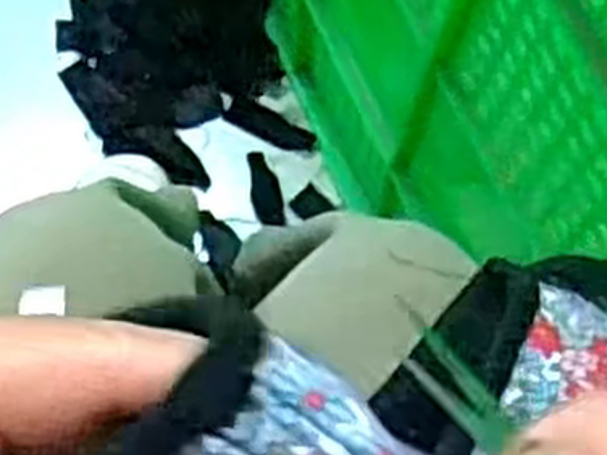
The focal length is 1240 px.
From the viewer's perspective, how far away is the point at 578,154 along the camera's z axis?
21.56 inches

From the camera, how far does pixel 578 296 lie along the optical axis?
399mm

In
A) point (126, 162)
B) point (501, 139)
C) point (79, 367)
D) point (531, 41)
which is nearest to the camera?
point (79, 367)

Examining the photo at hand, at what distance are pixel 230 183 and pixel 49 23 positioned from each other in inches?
7.57

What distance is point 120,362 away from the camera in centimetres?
20.5

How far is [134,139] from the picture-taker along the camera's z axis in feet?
3.102

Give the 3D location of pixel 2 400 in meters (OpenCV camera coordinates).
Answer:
(-0.049, 0.028, 0.200)

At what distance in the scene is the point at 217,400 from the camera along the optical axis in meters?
0.203

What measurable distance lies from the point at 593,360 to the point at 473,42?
0.246m

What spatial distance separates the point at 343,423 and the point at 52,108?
2.542 feet

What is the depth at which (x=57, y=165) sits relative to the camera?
92.7 centimetres

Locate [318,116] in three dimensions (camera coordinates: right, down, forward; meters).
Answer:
(0.011, -0.083, 0.940)

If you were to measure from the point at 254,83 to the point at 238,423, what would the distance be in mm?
776

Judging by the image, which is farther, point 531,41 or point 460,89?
point 460,89

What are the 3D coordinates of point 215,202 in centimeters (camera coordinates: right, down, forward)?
(-6.6, -1.9, 93.7)

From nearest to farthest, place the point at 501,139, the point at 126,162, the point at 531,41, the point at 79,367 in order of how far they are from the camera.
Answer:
the point at 79,367 < the point at 531,41 < the point at 501,139 < the point at 126,162

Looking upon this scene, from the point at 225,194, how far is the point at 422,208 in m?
0.198

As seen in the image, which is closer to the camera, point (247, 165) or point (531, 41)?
point (531, 41)

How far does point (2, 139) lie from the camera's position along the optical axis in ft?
3.077

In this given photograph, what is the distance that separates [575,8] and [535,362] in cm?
17.4

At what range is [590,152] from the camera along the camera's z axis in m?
0.539

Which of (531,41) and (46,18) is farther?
(46,18)

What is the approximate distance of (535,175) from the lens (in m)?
0.596
